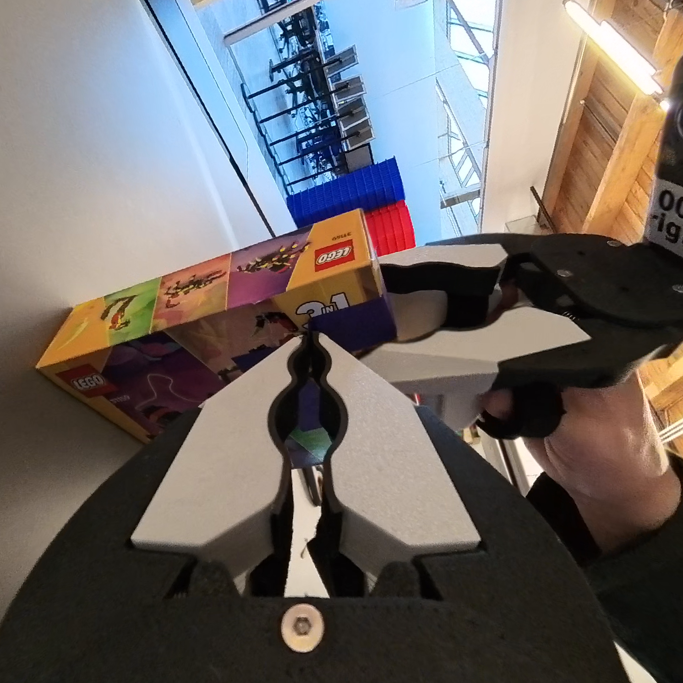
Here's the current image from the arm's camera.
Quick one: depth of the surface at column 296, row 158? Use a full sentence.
In this image, the depth of the surface at column 296, row 158 is roughly 4.60 meters.
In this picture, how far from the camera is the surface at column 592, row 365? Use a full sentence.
From the viewpoint of this photo, the surface at column 592, row 365 is 0.14 meters away.
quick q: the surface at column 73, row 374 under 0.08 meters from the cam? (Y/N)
N.
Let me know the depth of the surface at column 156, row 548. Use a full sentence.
Seen from the camera, the surface at column 156, row 548 lies at a depth of 0.06 meters.
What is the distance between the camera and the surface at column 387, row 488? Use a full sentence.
From the viewpoint of this photo, the surface at column 387, row 488 is 0.07 meters away.
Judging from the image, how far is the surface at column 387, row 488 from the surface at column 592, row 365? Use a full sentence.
The direct distance between the surface at column 387, row 488 and the surface at column 592, row 365 works out to 0.11 meters.
